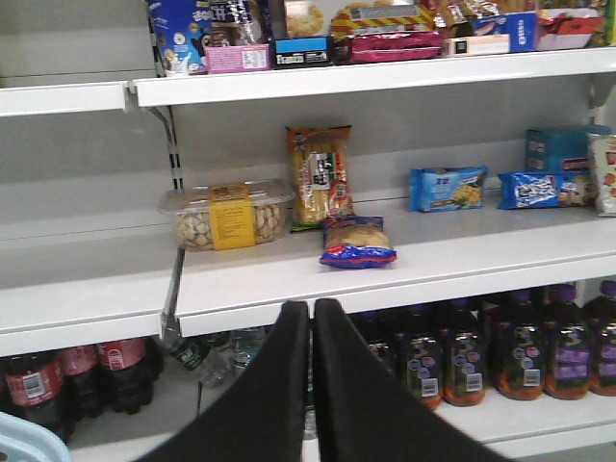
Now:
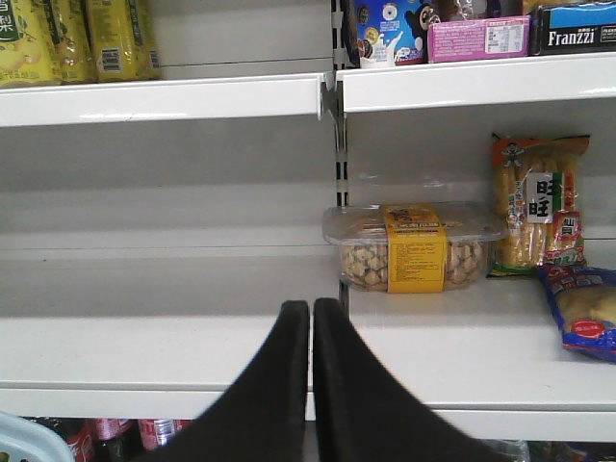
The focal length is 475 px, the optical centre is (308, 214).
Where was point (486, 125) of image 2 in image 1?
[280, 120]
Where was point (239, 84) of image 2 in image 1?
[63, 90]
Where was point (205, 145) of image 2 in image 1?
[50, 146]
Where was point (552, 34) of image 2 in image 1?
[279, 56]
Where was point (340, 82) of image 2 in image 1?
[135, 87]
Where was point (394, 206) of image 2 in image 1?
[218, 185]
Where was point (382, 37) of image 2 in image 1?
[177, 56]
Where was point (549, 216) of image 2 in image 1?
[327, 184]
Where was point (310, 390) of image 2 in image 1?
[142, 310]
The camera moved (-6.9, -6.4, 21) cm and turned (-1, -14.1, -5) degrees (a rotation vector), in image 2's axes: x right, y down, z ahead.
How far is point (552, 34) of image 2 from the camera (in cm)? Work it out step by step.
Same point in image 1: (279, 56)
Lens distortion: small
Without the rotation = (279, 56) rotated by (1, 14.1, 5) degrees = (412, 47)
Shift in x = 412 - 552 = -140 px
Pixels from centre = 412 - 308 = 104 px
Depth = (focal length × move right - pixels from centre × move ahead) / shift = (475 × (-6.9) - 104 × 21) / (-140) = (-3277.5 - 2184) / (-140) = -5461.5 / (-140) = 39.0 cm
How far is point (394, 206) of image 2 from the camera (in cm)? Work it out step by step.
Same point in image 1: (218, 185)
Lens distortion: small
Without the rotation = (218, 185) rotated by (1, 14.1, 5) degrees = (339, 175)
Shift in x = 339 - 394 = -55 px
Pixels from centre = 339 - 308 = 31 px
Depth = (focal length × move right - pixels from centre × move ahead) / shift = (475 × (-6.9) - 31 × 21) / (-55) = (-3277.5 - 651) / (-55) = -3928.5 / (-55) = 71.4 cm
